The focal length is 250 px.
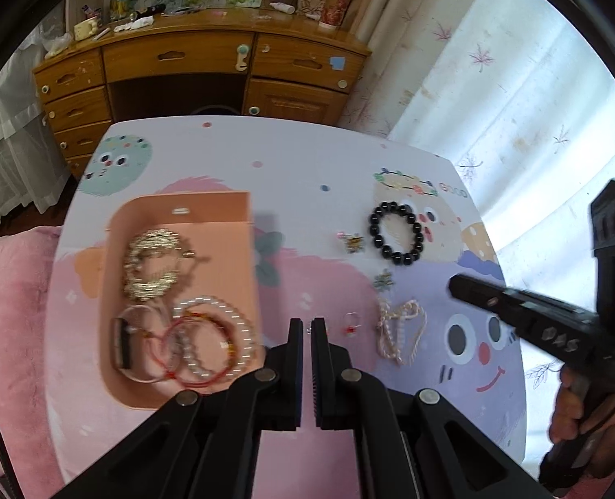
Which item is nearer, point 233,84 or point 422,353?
point 422,353

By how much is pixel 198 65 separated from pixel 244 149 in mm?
543

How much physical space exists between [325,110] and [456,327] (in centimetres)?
78.7

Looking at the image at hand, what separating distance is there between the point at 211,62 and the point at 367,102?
490mm

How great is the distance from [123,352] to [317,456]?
0.191 metres

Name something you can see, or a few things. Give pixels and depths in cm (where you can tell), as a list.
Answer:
- cartoon-printed worktop (303,162): 32.5 cm
- gold chain (153,264)
- black bead bracelet (397,233)
- pale pearl strand (398,329)
- tiny ring (351,324)
- peach tray (238,231): 24.7 cm

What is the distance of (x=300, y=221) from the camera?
0.914ft

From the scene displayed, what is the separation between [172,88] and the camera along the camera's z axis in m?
0.609

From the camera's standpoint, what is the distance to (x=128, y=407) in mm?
113

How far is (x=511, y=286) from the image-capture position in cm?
33.8

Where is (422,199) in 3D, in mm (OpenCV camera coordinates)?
(185, -83, 367)

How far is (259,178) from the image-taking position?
0.292 m

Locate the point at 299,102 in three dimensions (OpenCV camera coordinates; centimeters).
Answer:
(-2.6, -49.6, 74.1)

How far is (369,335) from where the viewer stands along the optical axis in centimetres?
23.8

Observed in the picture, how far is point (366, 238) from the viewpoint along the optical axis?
29.4cm

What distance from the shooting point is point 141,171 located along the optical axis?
0.252 m

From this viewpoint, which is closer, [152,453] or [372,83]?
[152,453]

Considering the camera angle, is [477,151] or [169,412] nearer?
[169,412]
